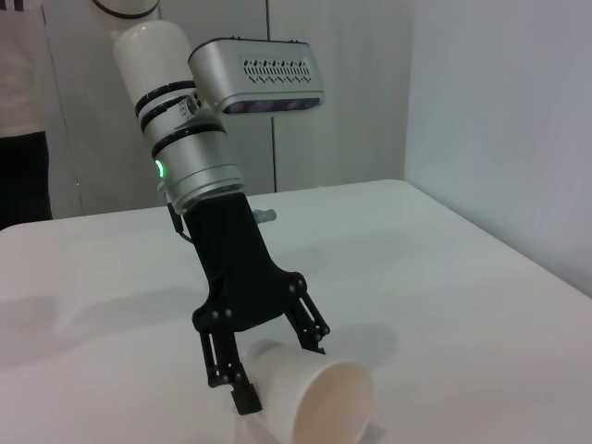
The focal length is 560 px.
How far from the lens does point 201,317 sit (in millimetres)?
383

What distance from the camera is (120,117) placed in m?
1.815

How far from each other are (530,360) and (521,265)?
0.675ft

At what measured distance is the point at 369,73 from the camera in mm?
1363

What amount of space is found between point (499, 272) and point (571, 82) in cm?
23.7

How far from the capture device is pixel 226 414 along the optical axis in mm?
477

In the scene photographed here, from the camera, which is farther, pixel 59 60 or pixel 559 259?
pixel 59 60

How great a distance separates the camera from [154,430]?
461mm

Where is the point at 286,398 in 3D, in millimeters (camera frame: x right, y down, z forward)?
(-11, 118, 380)

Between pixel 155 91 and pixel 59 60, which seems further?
pixel 59 60

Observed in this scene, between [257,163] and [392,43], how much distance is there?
2.344 feet

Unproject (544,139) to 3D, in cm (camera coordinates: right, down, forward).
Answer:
(29.9, -10.4, 69.9)

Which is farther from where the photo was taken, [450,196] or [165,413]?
[450,196]

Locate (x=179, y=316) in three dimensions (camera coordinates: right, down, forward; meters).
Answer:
(-0.134, 0.102, 0.615)

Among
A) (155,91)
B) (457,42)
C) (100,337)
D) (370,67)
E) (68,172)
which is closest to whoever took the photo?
(155,91)

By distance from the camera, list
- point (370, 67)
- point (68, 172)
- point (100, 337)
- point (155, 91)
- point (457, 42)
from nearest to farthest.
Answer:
point (155, 91) < point (100, 337) < point (457, 42) < point (370, 67) < point (68, 172)

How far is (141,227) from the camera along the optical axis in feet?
2.757

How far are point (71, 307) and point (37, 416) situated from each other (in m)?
0.176

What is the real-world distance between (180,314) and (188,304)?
0.018 m

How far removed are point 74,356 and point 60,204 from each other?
1576 mm

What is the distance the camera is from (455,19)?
834 millimetres

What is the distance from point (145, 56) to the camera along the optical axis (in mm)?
413

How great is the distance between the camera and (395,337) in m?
0.573
